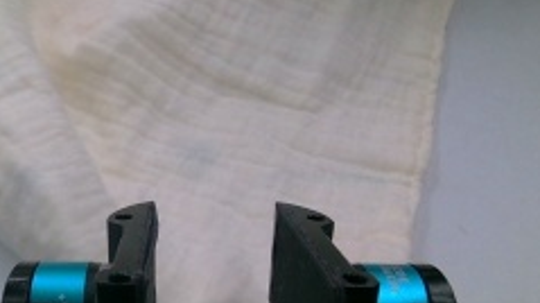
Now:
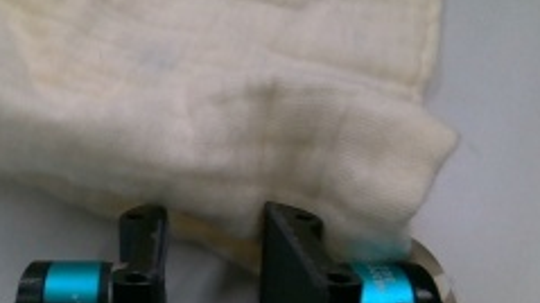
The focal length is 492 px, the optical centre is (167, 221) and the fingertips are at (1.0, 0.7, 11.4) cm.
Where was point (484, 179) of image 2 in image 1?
[473, 256]
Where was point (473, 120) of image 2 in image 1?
[464, 207]
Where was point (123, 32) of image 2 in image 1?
[172, 134]
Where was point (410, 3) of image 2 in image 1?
[408, 109]
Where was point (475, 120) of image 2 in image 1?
[466, 207]
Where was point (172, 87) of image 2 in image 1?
[212, 177]
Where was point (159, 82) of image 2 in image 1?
[201, 174]
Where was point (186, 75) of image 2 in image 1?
[223, 168]
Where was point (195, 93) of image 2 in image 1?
[230, 183]
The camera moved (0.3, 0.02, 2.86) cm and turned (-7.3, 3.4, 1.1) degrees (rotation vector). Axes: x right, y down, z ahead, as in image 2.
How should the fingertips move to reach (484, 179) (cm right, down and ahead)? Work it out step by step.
Match in image 1: (473, 256)
Lens distortion: small
Corrected for the turn = (473, 256) rotated by (7.3, -3.4, -1.1) degrees = (434, 188)
Shift in x = 434 − 484 = -50 px
Pixels from centre = 434 − 167 = 267 px
Depth = (focal length × move right − pixels from centre × move ahead) ÷ shift = (492 × 0.3 − 267 × 2.86) ÷ (-50) = (147.6 − 763.62) ÷ (-50) = -616.02 ÷ (-50) = 12.3 cm
Right of the camera = (x − centre x) × depth ÷ focal length = (484 − 167) × 12.3 ÷ 492 = 7.9 cm
Down from the camera = (y − centre y) × depth ÷ focal length = (179 − 221) × 12.3 ÷ 492 = -1.1 cm
From the fingertips = (right, down, depth) − fingertips = (7.9, -1.1, 12.3) − (1.0, 0.7, 11.4) = (6.9, -1.8, 0.9) cm
Is that point where the fingertips would close? no
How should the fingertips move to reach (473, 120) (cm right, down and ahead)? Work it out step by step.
Match in image 1: (464, 207)
Lens distortion: small
Corrected for the turn = (464, 207) rotated by (7.3, -3.4, -1.1) degrees = (428, 140)
Shift in x = 428 − 473 = -45 px
Pixels from centre = 428 − 167 = 261 px
Depth = (focal length × move right − pixels from centre × move ahead) ÷ shift = (492 × 0.3 − 261 × 2.86) ÷ (-45) = (147.6 − 746.46) ÷ (-45) = -598.86 ÷ (-45) = 13.3 cm
Right of the camera = (x − centre x) × depth ÷ focal length = (473 − 167) × 13.3 ÷ 492 = 8.3 cm
Down from the camera = (y − centre y) × depth ÷ focal length = (120 − 221) × 13.3 ÷ 492 = -2.7 cm
From the fingertips = (right, down, depth) − fingertips = (8.3, -2.7, 13.3) − (1.0, 0.7, 11.4) = (7.3, -3.4, 1.9) cm
Is that point where the fingertips would close? no
